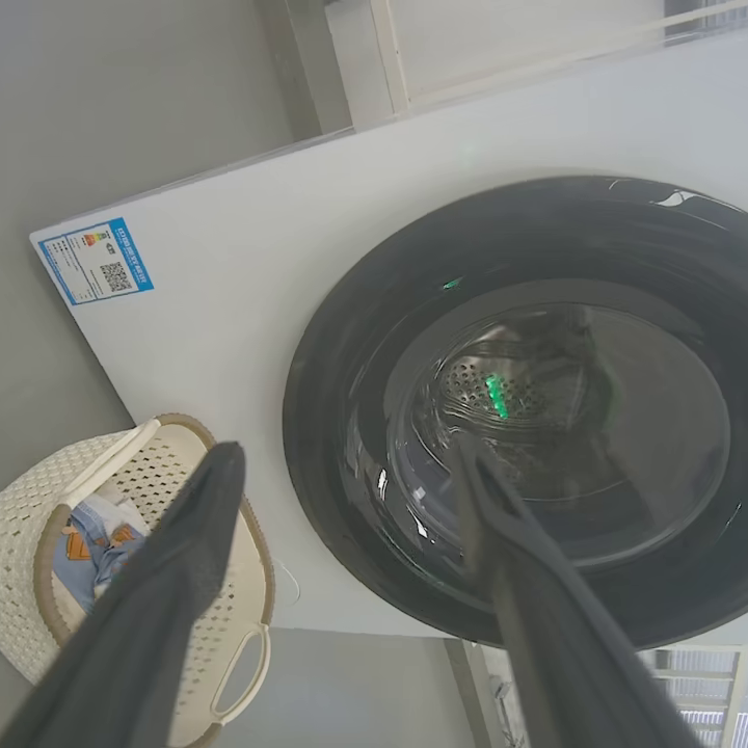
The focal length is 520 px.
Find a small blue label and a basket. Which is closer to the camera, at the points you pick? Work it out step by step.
Small blue label: pixel (95, 261), depth ~ 46.3 cm
Basket: pixel (11, 600), depth ~ 35.6 cm
Comparison: 35.6 < 46.3
Answer: basket
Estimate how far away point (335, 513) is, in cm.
50.9
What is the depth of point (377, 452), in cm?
48.4
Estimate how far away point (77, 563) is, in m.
0.429
